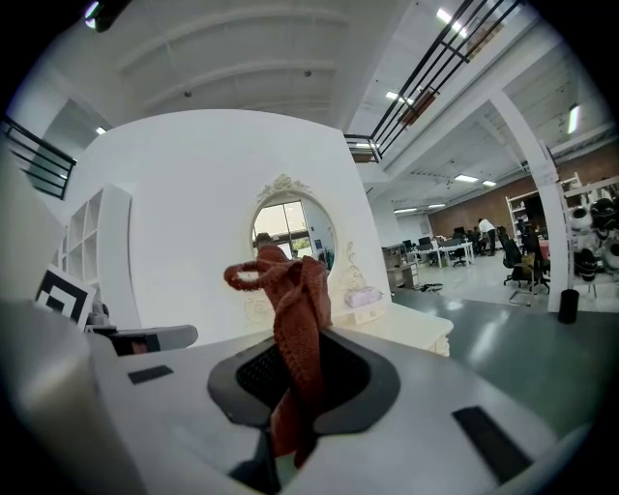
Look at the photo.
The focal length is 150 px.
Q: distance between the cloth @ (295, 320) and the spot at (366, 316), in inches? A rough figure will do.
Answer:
27 in
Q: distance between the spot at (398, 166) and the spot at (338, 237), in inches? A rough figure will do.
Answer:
104 in
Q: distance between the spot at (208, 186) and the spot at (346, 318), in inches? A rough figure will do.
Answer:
42 in
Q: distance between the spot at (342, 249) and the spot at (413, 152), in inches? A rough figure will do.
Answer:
100 in
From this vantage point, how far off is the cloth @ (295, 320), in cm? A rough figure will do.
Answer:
9 cm
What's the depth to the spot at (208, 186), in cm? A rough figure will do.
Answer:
71 cm
